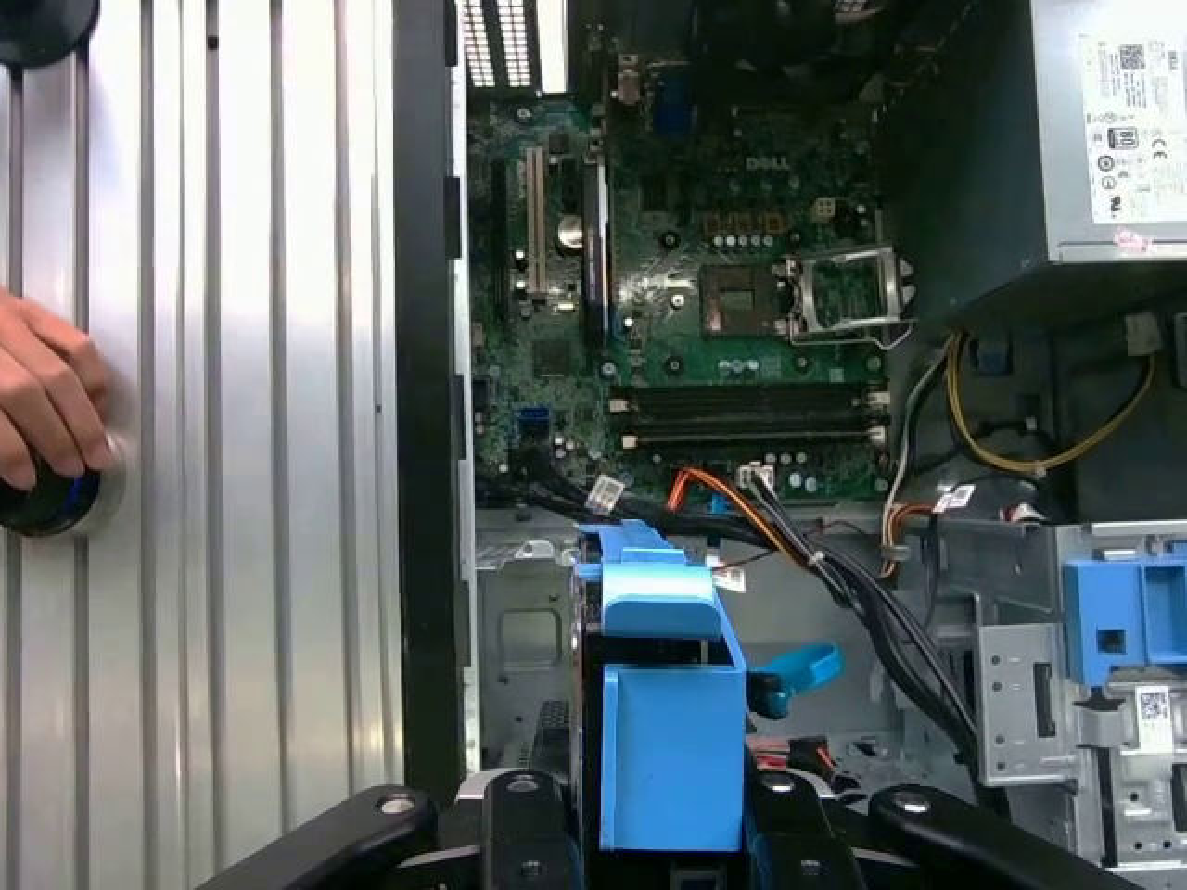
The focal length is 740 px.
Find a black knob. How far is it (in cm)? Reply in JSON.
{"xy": [43, 32], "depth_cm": 44.6}
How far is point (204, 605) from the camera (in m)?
0.43
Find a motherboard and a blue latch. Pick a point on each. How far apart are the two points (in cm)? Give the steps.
Motherboard: pixel (644, 230), depth ≈ 43.5 cm
Blue latch: pixel (813, 666), depth ≈ 25.8 cm
Offset across the image ≈ 21.2 cm
Depth offset = 43.5 - 25.8 = 17.7 cm
Distance = √(offset across the image² + depth offset²) = √(21.2² + 17.7²) = 27.6 cm
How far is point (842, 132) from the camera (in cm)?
43.8
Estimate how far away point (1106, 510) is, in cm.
39.1
